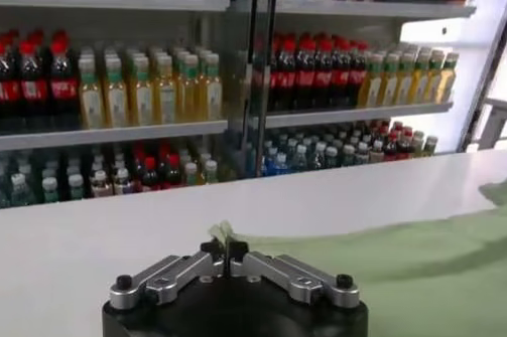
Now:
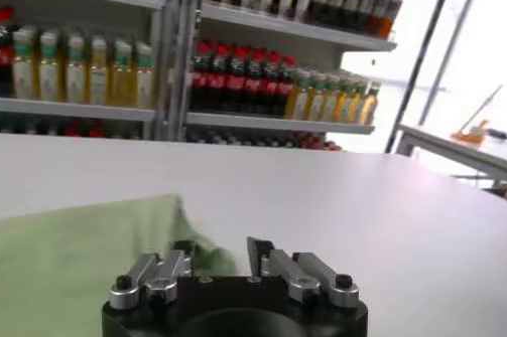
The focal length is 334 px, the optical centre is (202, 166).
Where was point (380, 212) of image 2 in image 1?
out of view
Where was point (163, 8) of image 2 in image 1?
[228, 9]
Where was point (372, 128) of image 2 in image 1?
[450, 104]
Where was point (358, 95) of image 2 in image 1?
[433, 71]
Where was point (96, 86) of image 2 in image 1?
[165, 103]
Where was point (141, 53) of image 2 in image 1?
[209, 62]
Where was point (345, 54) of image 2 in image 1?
[405, 26]
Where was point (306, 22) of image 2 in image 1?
[376, 0]
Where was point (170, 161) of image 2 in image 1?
[323, 205]
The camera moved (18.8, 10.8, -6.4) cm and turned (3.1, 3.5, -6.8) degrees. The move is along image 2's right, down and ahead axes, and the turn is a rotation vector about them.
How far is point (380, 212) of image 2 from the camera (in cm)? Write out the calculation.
Match in image 1: out of view, so can't triangulate
Estimated depth ≈ 49.9 cm
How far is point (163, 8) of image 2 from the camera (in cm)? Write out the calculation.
Match in image 1: (228, 9)
Lens distortion: small
Without the rotation = (228, 9) rotated by (-3.1, -3.5, 6.8) degrees = (224, 34)
Shift in x = 224 - 163 = 61 px
Pixels from centre = 224 - 202 = 22 px
Depth = (focal length · move right - pixels from centre · move ahead) / shift = (334 · 18.8 - 22 · (-6.4)) / 61 = (6279.2 - (-140.8)) / 61 = 6420 / 61 = 105.2 cm
